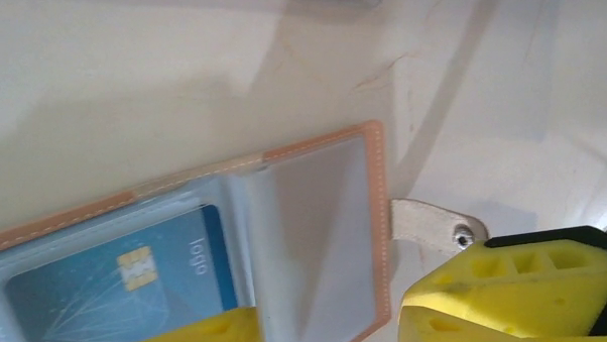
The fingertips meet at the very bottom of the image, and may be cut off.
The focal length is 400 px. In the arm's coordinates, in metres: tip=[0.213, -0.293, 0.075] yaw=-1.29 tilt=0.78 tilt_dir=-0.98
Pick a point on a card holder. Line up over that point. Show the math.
Card holder: at (278, 230)
Going straight down, the gripper lands at: (231, 266)
Gap right in the image ≈ 0.023 m
Gap up in the image ≈ 0.005 m
Image right, in the arm's axes = (cos(yaw), sin(yaw)) = (cos(-1.29), sin(-1.29)) = (0.277, -0.961)
Image up, in the arm's axes = (-sin(yaw), cos(yaw)) = (0.961, 0.277)
Move = gap right × image right + gap up × image up = 0.023 × (0.277, -0.961) + 0.005 × (0.961, 0.277) = (0.011, -0.021) m
Target = tip + move = (0.213, -0.293) + (0.011, -0.021) = (0.224, -0.314) m
Distance to move = √(0.011² + (-0.021)²) = 0.024 m
Lined up already (within 0.02 m)? 0.024 ≥ 0.02, so no
